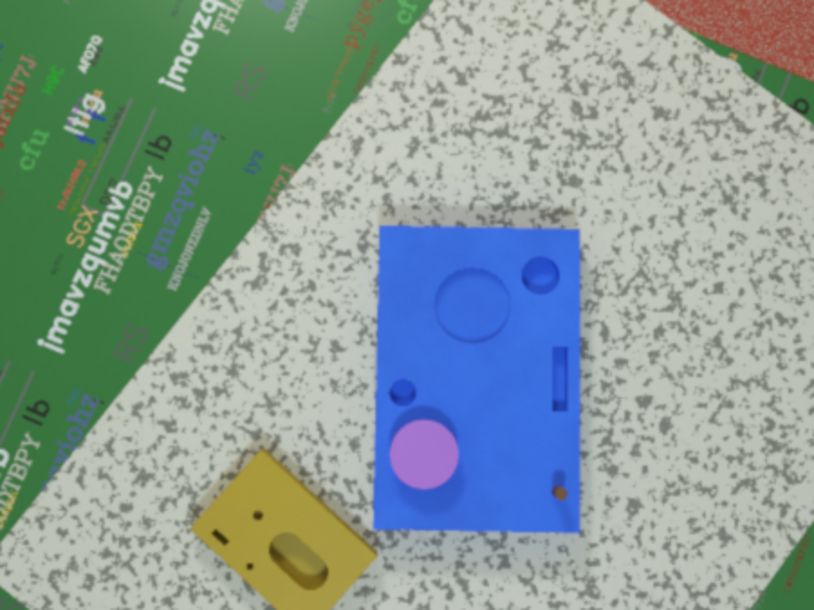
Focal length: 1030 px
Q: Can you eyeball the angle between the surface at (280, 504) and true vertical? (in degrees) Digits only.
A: 90
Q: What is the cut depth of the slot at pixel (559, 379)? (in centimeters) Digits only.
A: 1.0
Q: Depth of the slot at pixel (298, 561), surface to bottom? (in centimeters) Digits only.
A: 1.2
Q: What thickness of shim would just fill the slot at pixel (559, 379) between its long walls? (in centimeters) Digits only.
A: 0.9
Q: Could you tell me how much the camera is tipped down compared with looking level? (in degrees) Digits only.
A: 84
